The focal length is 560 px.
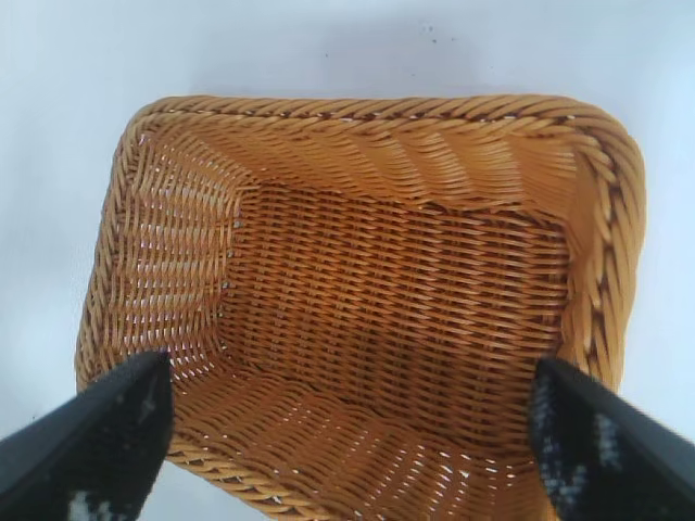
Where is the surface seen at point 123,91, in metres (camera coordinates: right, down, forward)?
(-0.176, -0.127, 0.455)

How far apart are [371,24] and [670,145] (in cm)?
17.9

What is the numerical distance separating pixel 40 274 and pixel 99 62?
0.625ft

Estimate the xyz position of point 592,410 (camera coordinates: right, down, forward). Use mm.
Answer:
(43, 27, 96)

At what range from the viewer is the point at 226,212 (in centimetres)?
37.3

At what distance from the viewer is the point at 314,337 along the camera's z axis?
0.335m

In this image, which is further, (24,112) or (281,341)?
(24,112)

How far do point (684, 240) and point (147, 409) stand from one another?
0.239 m

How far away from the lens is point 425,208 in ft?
0.996

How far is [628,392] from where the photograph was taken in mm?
258

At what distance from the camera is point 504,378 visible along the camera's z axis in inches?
10.82

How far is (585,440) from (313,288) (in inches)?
9.79

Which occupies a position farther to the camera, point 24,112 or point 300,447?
point 24,112

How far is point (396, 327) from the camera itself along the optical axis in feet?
1.011

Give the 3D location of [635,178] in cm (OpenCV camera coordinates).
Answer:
(9.4, -2.3, 18.0)

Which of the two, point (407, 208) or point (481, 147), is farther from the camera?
point (407, 208)

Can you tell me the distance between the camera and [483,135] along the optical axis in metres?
0.216

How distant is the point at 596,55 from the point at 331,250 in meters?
0.172

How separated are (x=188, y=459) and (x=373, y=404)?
10.1cm

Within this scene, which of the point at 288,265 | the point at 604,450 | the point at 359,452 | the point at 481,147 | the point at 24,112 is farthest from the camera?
the point at 24,112

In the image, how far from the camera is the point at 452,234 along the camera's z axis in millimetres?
296

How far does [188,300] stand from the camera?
0.367 meters

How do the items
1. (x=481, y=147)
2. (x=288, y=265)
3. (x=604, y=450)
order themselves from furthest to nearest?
(x=288, y=265) → (x=481, y=147) → (x=604, y=450)
